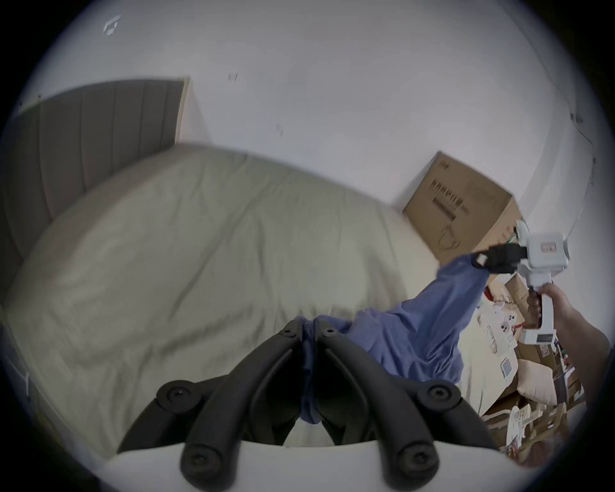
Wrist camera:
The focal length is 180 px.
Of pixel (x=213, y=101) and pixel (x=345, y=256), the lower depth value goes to pixel (x=345, y=256).
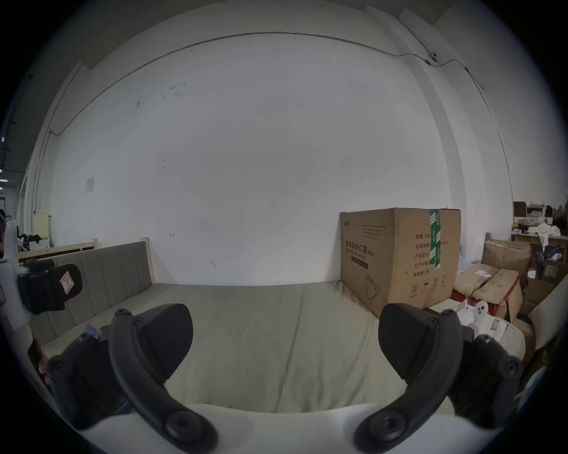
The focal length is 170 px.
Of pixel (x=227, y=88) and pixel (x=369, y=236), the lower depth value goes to pixel (x=369, y=236).
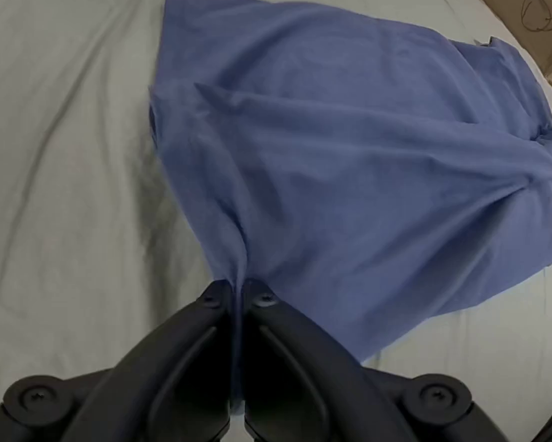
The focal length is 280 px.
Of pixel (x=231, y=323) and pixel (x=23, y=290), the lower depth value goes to pixel (x=231, y=323).
